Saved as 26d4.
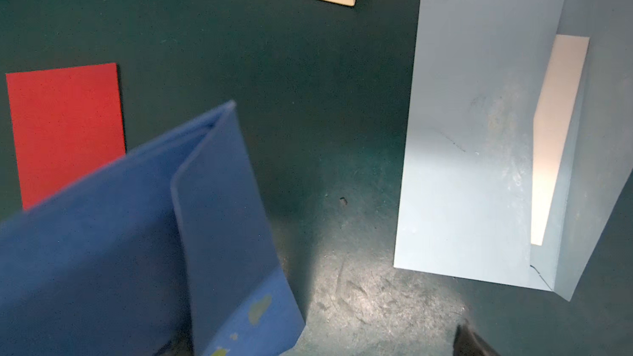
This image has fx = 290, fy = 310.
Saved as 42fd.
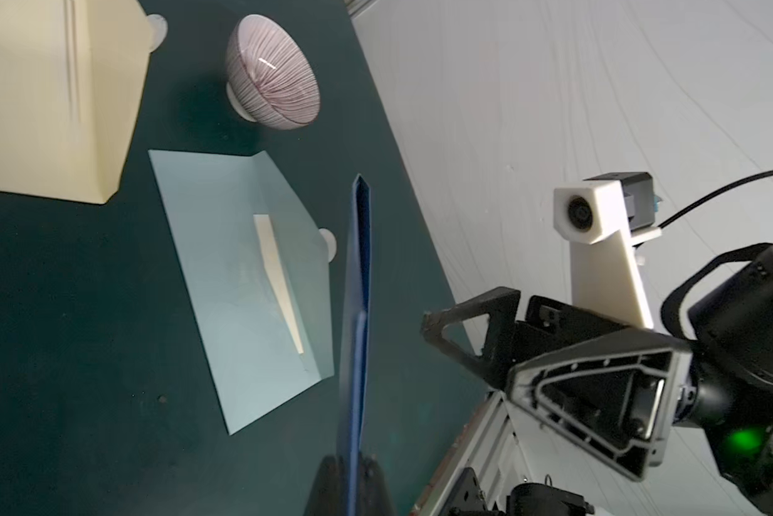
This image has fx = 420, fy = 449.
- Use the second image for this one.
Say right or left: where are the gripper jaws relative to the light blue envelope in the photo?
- right
